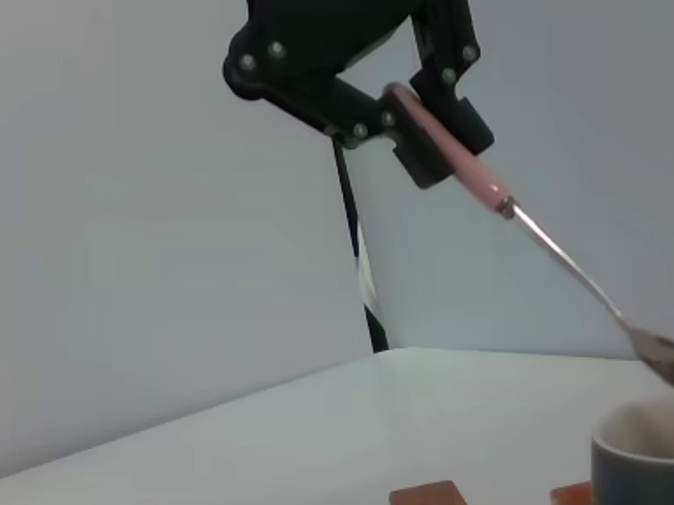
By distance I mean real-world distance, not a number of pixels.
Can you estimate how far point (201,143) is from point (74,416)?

25.1 centimetres

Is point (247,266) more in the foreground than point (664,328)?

nope

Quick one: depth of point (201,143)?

91.0 centimetres

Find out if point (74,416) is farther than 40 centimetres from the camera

yep

